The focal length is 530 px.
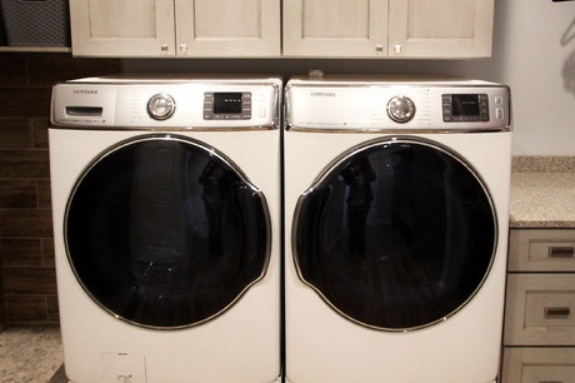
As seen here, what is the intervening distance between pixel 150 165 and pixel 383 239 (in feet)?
2.37

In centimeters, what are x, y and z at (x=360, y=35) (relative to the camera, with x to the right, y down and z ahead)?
(26, -56, 184)

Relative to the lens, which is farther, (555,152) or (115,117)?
(555,152)

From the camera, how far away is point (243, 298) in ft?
5.53

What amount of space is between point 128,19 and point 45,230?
40.6 inches

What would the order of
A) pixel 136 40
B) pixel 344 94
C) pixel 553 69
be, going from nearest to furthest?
pixel 344 94 < pixel 136 40 < pixel 553 69

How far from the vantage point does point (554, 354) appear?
5.99 ft

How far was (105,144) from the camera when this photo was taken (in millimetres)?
1568

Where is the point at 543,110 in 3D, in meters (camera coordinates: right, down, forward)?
(1.11, -0.36, 2.24)

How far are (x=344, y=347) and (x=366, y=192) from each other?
1.66 feet

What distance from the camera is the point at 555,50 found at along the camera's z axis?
7.15 ft

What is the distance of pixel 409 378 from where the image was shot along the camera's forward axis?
68.3 inches

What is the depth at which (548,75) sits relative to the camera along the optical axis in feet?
7.23

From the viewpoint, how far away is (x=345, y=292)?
1664 mm

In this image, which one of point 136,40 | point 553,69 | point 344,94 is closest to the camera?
point 344,94

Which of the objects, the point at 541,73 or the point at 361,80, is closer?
the point at 361,80

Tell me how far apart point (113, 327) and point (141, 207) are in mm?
402

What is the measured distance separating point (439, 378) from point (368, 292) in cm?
38

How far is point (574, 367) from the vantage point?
6.02 ft

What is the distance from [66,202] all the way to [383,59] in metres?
1.22

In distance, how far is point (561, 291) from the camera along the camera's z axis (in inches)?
69.6

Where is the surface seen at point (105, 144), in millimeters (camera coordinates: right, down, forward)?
(-529, -144, 1568)

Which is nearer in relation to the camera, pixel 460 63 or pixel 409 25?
pixel 409 25
